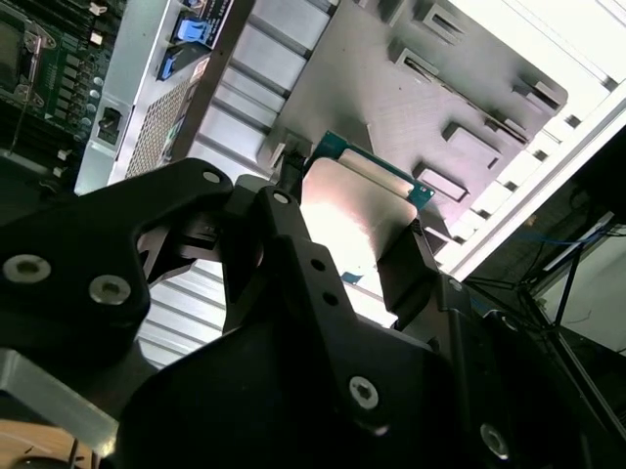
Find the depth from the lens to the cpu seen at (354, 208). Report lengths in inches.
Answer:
About 5.8 inches.
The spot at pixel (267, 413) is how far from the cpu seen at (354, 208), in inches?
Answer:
It's about 3.8 inches.
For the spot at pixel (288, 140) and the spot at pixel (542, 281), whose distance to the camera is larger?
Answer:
My answer is the spot at pixel (542, 281).
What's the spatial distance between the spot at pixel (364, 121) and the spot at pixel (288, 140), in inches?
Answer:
Roughly 2.9 inches in a straight line.
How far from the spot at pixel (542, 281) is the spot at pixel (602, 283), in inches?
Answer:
7.4 inches or so.
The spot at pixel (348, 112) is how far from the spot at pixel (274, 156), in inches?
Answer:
The distance is about 3.2 inches.
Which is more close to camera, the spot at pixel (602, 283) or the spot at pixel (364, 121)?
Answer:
The closer one is the spot at pixel (364, 121).
